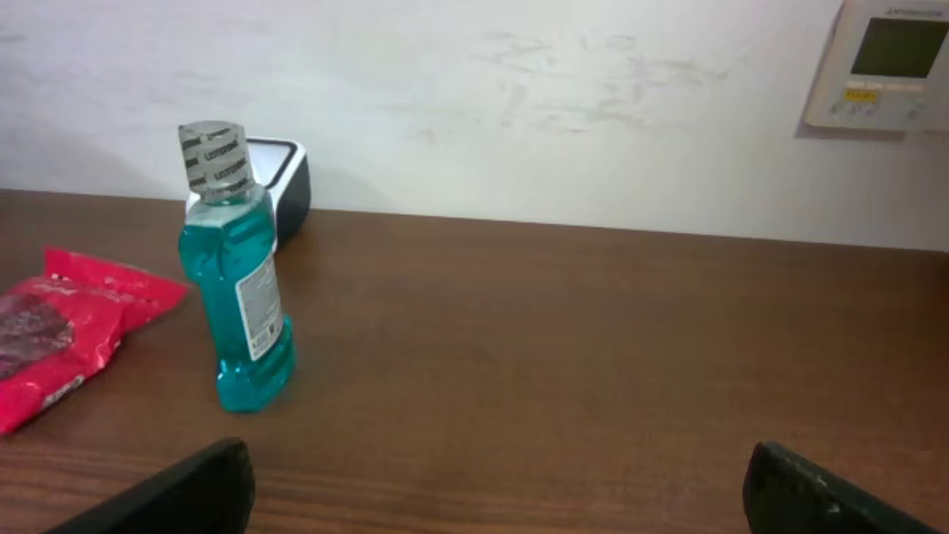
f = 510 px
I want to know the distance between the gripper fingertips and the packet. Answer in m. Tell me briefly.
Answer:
Distance from the fingertips to the packet: 0.394 m.
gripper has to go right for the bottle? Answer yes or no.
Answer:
No
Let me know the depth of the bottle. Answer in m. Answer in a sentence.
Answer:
The estimated depth of the bottle from the camera is 0.271 m.
